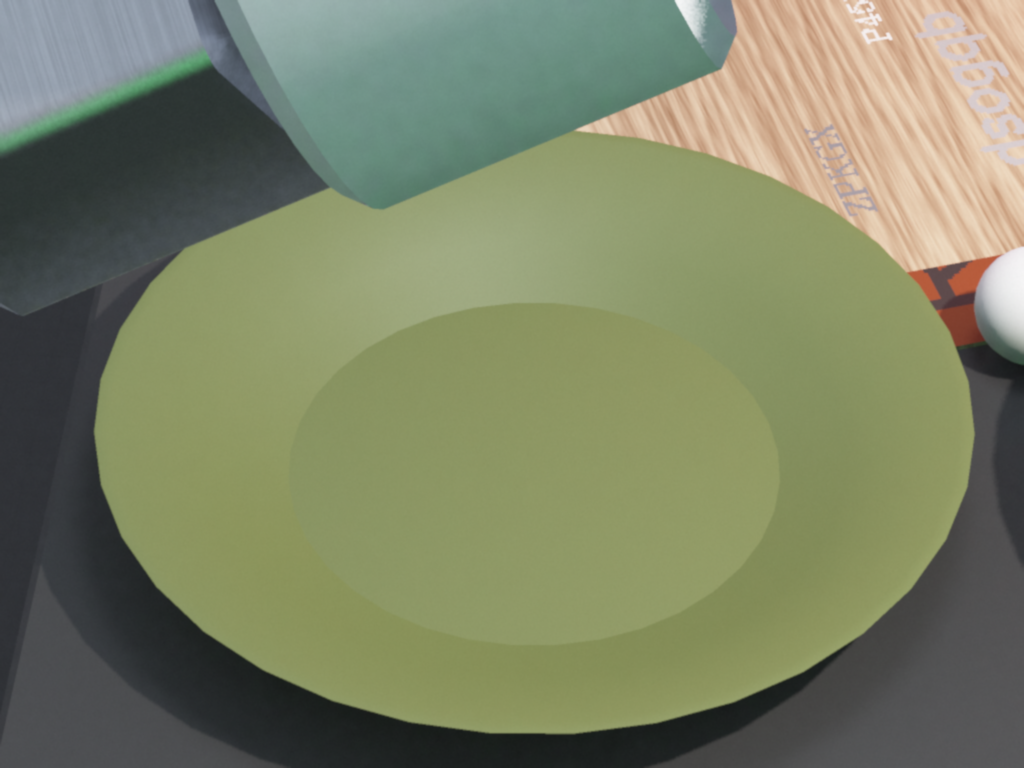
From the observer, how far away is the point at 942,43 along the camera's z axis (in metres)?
0.964

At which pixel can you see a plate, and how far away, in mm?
[538, 439], 854 mm

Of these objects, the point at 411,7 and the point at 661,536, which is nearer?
the point at 411,7

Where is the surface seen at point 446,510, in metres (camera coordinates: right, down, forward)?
(-0.014, 0.027, 0.838)

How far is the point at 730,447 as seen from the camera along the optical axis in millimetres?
852

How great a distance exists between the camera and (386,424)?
85.8 centimetres

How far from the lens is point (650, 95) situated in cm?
46.5

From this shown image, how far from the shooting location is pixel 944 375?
33.21 inches

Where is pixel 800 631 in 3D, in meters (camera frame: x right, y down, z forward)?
(0.059, 0.051, 0.792)

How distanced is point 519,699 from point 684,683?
0.034 meters

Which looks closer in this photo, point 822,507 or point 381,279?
point 822,507

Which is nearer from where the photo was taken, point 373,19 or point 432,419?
point 373,19

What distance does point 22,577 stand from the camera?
6.758 ft

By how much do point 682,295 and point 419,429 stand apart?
72mm

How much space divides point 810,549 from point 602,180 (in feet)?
0.395

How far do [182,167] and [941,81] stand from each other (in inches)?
20.02

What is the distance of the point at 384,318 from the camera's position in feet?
2.890

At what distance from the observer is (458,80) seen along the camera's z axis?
1.466ft
